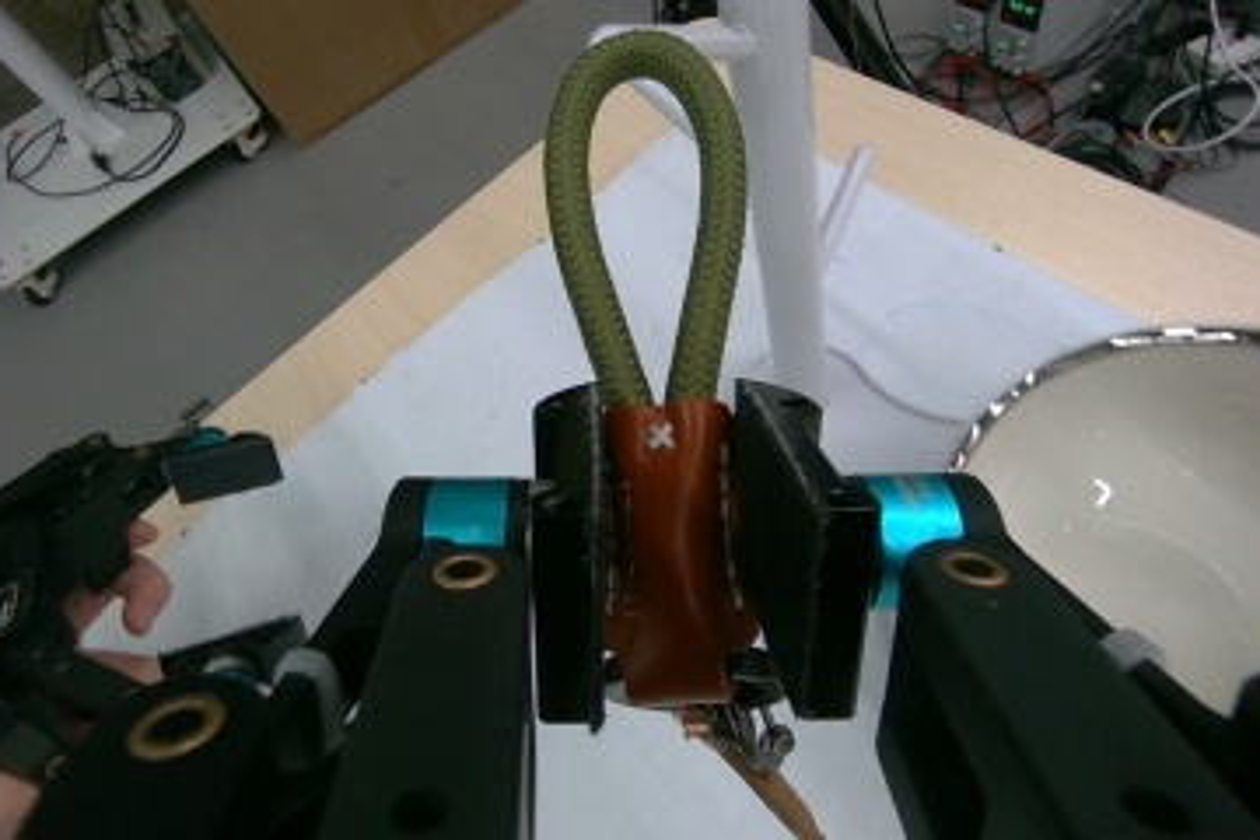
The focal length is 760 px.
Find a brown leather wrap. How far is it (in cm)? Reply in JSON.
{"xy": [680, 621], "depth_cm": 9.7}
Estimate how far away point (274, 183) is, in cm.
161.4
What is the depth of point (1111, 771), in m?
0.048
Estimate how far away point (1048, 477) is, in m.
0.243
